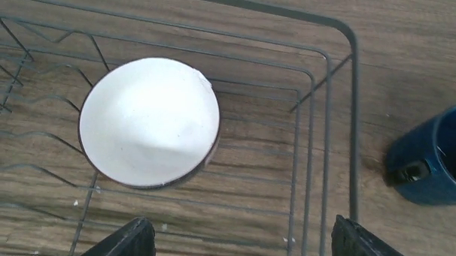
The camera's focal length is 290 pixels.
Compute the left/right, up/down and forward/back components of the move to the rack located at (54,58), in the hand frame. Reply in plain English.
21.5 cm to the left, 0.6 cm up and 25.9 cm forward from the fingertips.

how far sideways is the small white bowl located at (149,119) from the tool tip
Reply in plain English.
Maybe 8.5 cm to the left.

How far must the arm move sideways so the gripper is aligned with the mug located at (433,164)? Reply in plain English.
Roughly 16.4 cm to the right.

How far ahead, along the approach direction, is the mug located at (433,164) from the gripper fingers? Reply in plain English.
Roughly 14.6 cm.

